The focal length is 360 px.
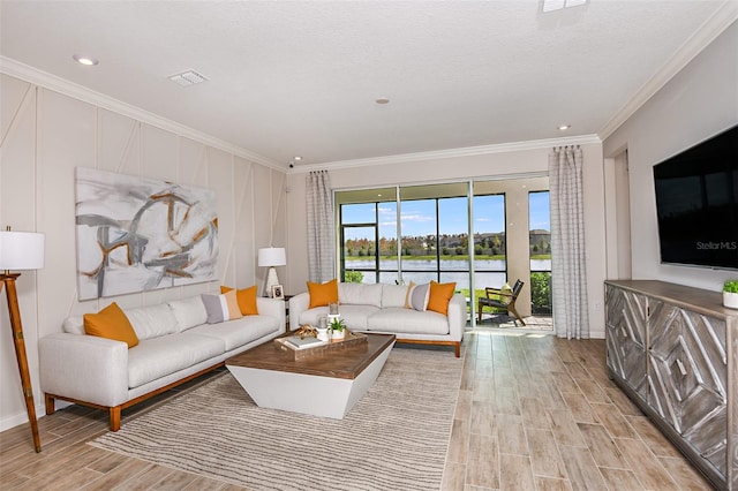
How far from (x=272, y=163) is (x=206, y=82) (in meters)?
2.88

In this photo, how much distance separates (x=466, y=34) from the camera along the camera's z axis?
2.45m

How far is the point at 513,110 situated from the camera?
3895 mm

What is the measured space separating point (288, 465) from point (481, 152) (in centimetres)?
478

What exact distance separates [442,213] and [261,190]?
9.62 ft

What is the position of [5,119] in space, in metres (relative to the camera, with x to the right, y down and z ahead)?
(-2.73, -0.95, 2.69)

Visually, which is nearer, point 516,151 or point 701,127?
point 701,127

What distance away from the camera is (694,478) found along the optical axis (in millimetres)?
1988

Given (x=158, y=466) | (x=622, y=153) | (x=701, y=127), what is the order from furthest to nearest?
1. (x=622, y=153)
2. (x=701, y=127)
3. (x=158, y=466)

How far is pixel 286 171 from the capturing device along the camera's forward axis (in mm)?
6461

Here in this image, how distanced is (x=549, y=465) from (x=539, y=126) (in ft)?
12.4

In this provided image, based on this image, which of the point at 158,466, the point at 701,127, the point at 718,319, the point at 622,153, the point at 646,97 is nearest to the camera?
the point at 718,319

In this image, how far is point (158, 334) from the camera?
3.52m

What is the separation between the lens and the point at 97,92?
326 centimetres

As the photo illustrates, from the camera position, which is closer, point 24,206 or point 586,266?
point 24,206

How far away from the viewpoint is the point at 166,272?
401 centimetres

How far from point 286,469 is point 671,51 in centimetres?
401

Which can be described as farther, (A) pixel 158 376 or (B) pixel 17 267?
(A) pixel 158 376

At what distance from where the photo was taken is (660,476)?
2014 mm

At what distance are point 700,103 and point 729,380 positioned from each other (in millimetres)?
2016

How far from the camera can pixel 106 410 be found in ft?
9.36

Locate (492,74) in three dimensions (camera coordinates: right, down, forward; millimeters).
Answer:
(1053, -1454, 3051)

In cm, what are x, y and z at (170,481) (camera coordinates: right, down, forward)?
(-113, 134, 205)
